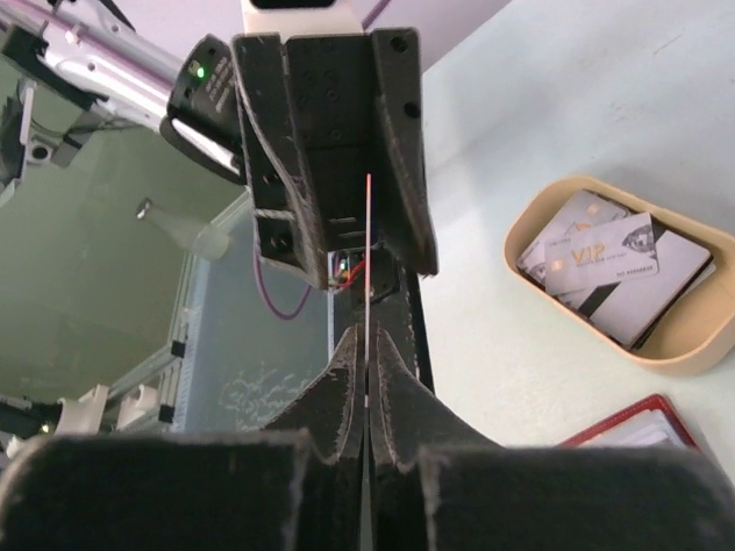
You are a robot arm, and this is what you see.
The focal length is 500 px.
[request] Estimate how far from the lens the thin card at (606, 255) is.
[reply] 39.1 cm
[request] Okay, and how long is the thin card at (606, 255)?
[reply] 8.2 cm
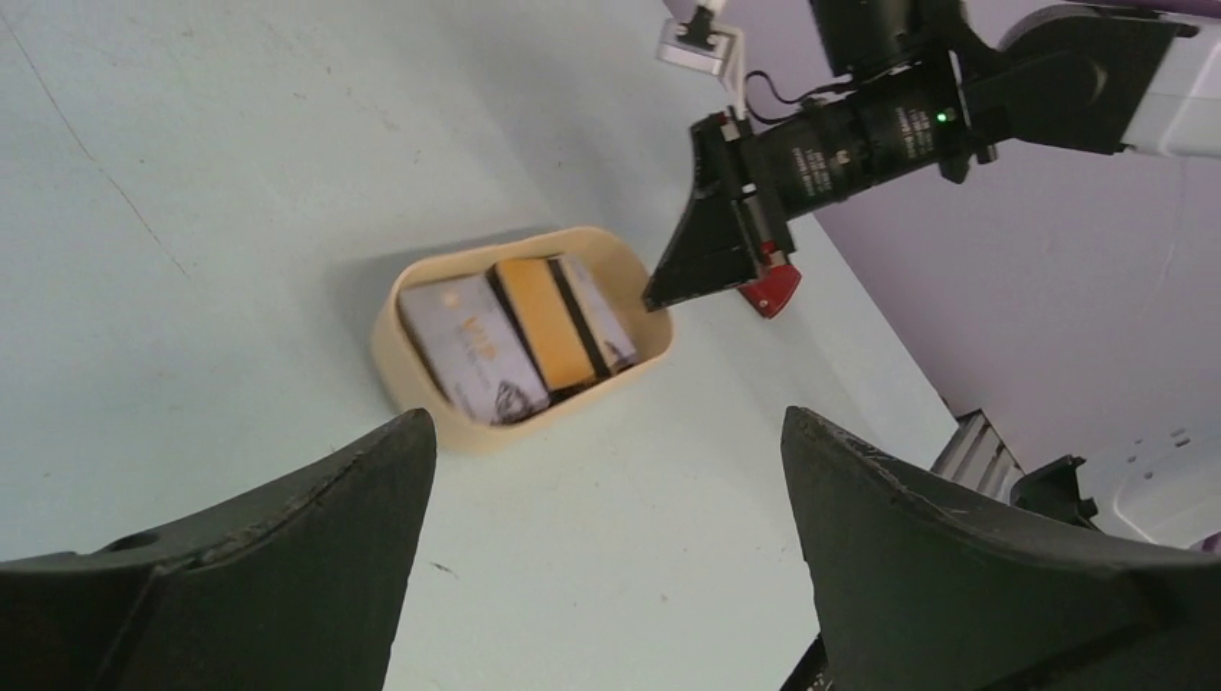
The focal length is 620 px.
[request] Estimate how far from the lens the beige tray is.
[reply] 43.1 cm
